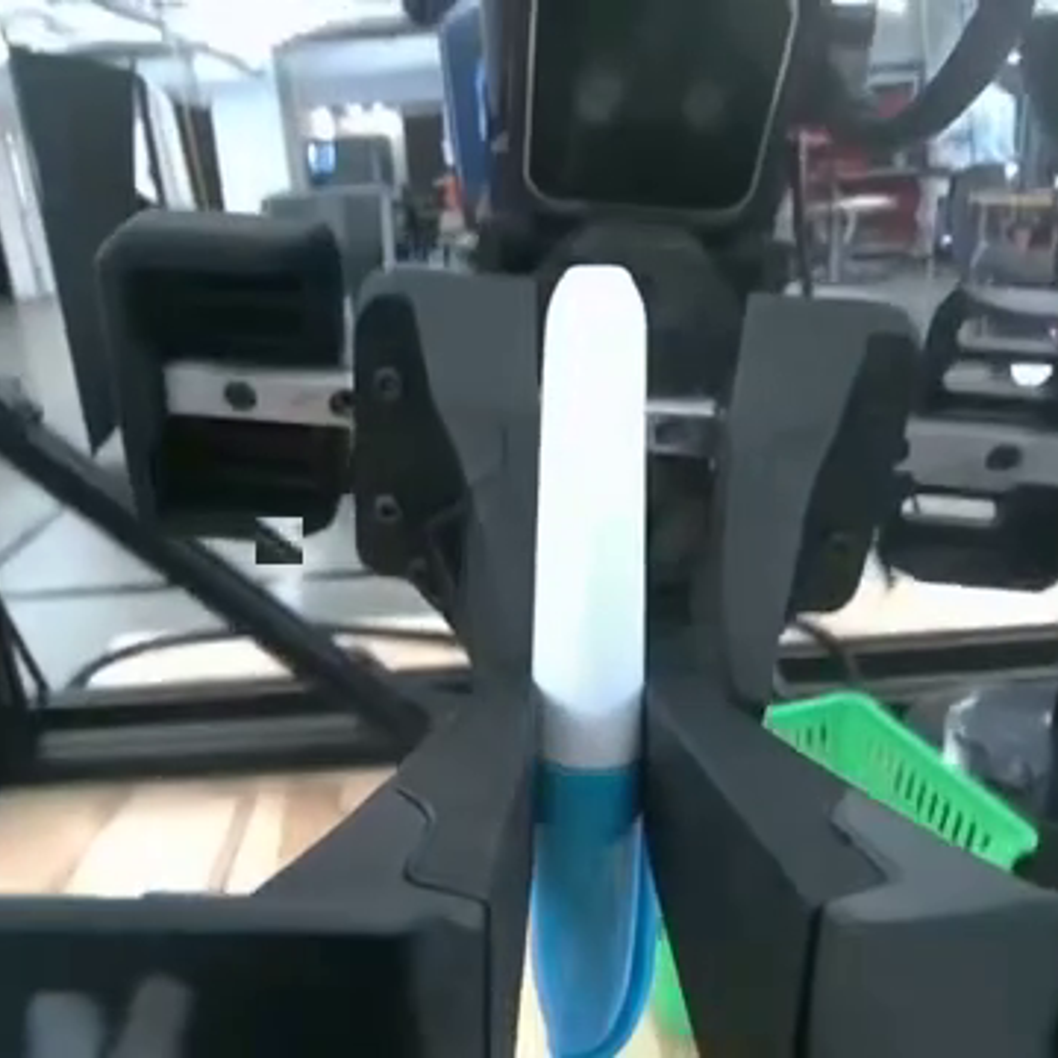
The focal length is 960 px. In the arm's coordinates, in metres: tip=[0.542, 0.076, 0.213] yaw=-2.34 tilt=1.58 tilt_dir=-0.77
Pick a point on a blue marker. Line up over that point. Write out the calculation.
Blue marker: pixel (592, 897)
Spot straight below the gripper: (584, 693)
Gap right in the image ≈ -0.001 m
Gap up in the image ≈ -0.019 m
Image right, in the arm's axes = (cos(yaw), sin(yaw)) = (cos(-2.34), sin(-2.34)) = (-0.696, -0.718)
Image up, in the arm's axes = (-sin(yaw), cos(yaw)) = (0.718, -0.696)
Move = gap right · image right + gap up · image up = -0.001 · (-0.696, -0.718) + (-0.019) · (0.718, -0.696) = (-0.013, 0.014) m
New position = tip + move = (0.542, 0.076) + (-0.013, 0.014) = (0.529, 0.090) m
Distance to move = √((-0.013)² + 0.014²) = 0.019 m
Lined up already (within 0.02 m)? 0.019 < 0.02, so yes
